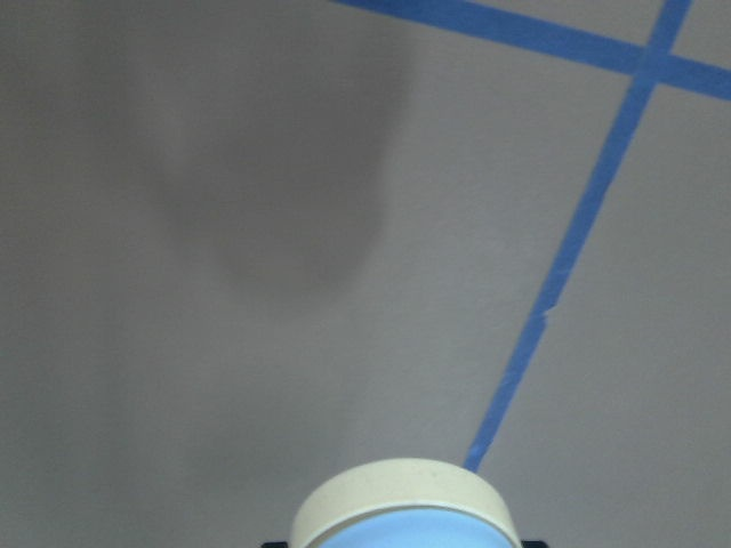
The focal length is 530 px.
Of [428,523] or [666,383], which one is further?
[666,383]

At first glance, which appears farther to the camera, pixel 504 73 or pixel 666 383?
pixel 666 383

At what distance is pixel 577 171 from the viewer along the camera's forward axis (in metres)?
0.21

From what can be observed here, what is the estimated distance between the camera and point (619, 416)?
0.27 m

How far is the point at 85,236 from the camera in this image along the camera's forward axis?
21.0 cm

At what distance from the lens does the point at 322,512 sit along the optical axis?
0.409 feet

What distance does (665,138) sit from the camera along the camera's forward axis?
0.667 ft

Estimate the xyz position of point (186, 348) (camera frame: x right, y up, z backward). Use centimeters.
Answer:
(-8.0, -3.2, -23.6)

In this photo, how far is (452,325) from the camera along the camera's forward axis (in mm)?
237

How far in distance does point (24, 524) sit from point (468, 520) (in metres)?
0.27

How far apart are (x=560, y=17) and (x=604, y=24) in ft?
0.05

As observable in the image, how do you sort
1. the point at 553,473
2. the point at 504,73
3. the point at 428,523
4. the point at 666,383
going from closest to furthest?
the point at 428,523 → the point at 504,73 → the point at 666,383 → the point at 553,473

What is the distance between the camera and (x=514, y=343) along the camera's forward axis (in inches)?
9.56

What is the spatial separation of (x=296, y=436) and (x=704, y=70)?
232 mm

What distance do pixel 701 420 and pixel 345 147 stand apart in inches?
9.08

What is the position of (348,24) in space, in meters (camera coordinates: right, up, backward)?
(-0.006, 0.085, -0.179)

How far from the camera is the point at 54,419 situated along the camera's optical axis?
0.821ft

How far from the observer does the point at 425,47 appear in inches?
7.23

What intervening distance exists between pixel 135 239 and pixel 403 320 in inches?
4.58

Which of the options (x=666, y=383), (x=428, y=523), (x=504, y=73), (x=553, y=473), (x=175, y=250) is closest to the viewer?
(x=428, y=523)

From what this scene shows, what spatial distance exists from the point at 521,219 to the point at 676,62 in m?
0.08

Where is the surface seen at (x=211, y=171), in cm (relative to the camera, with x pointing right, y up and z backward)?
(-5.8, 4.0, -20.1)

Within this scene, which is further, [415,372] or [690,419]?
[690,419]
